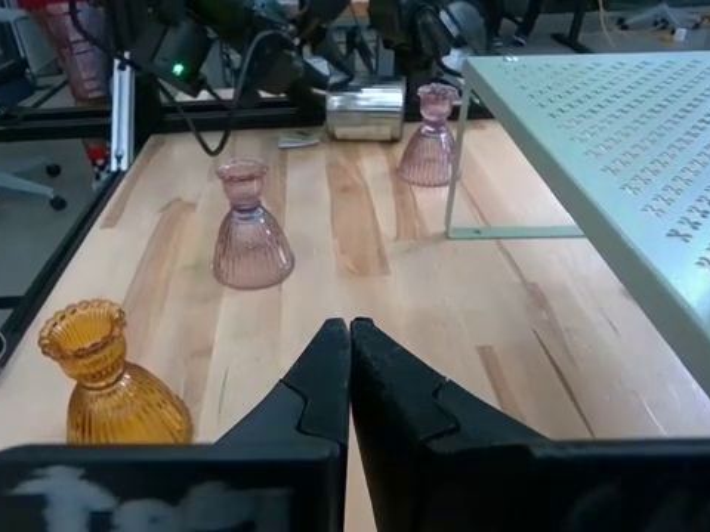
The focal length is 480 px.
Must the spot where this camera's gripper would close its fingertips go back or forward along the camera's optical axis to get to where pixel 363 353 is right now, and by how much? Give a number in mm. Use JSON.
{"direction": "back", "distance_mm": 21}

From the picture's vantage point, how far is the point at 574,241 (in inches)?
16.94

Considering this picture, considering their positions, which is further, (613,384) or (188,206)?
(188,206)

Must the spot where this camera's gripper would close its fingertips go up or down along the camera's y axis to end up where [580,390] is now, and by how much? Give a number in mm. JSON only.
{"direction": "down", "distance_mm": 57}

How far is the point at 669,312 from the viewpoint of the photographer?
14.2cm

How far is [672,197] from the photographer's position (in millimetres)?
184

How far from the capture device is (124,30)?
0.550 metres

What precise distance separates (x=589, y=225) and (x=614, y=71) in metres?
0.186

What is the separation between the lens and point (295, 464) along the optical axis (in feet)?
0.114

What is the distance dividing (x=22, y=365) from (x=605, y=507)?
361 mm

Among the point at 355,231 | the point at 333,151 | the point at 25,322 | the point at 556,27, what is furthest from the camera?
the point at 556,27

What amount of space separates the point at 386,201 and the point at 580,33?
4.328 metres

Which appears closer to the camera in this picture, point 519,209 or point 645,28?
point 519,209

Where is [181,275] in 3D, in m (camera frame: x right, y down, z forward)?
(-0.142, 0.008, 0.385)

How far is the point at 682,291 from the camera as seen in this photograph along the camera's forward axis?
0.142 m

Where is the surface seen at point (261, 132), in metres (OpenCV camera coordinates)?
(-0.124, -0.175, 0.625)

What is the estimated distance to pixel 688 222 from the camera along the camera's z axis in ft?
0.562

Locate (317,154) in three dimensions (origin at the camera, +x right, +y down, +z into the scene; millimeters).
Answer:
(-46, -133, 574)

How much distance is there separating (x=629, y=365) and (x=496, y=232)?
6.21 inches

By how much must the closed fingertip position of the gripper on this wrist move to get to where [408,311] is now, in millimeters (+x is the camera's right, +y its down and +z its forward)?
(38, 15, 248)

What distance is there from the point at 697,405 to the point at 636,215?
0.186m

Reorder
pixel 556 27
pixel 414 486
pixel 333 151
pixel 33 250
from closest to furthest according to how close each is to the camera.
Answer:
pixel 414 486 < pixel 333 151 < pixel 33 250 < pixel 556 27

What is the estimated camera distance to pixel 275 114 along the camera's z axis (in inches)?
24.97

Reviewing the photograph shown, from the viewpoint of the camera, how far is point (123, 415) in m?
0.230

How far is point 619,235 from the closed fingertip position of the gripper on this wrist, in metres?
0.106

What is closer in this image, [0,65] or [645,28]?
[0,65]

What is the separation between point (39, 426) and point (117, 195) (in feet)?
0.943
